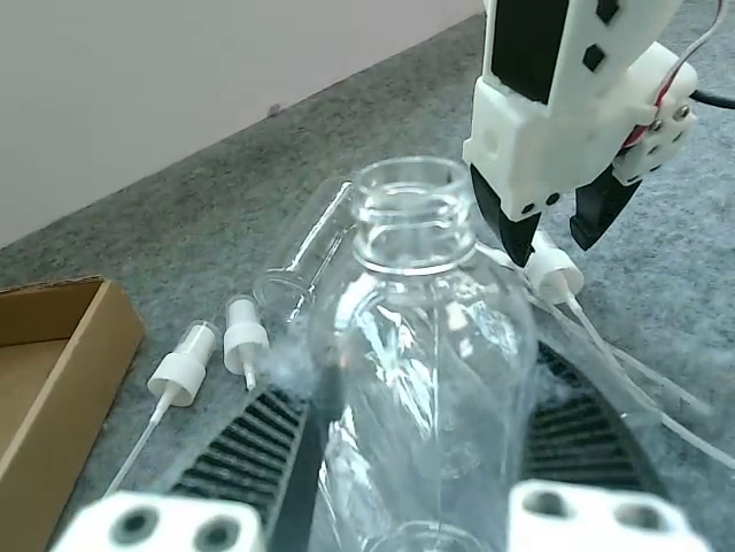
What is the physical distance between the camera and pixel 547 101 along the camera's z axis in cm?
16.2

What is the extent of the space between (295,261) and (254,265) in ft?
0.09

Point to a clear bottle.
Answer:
(418, 334)

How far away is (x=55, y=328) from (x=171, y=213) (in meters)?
0.12

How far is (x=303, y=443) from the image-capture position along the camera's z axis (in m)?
0.10

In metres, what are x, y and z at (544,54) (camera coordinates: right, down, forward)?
(0.053, -0.065, 0.155)

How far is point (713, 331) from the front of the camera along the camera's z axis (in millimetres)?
224

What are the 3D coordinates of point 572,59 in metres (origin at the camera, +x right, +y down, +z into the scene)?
(0.058, -0.061, 0.148)

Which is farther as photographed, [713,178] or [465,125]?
[465,125]

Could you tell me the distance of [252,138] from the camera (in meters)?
0.45

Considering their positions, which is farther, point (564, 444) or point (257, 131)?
point (257, 131)

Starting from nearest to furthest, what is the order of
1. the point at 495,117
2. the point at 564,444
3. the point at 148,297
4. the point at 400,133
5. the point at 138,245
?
the point at 564,444
the point at 495,117
the point at 148,297
the point at 138,245
the point at 400,133

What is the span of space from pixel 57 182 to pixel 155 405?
0.790 ft

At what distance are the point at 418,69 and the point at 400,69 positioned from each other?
1.9 cm

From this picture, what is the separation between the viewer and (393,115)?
42.5 centimetres

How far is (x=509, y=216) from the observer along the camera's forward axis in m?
0.20

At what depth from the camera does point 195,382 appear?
251 millimetres

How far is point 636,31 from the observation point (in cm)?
14.4
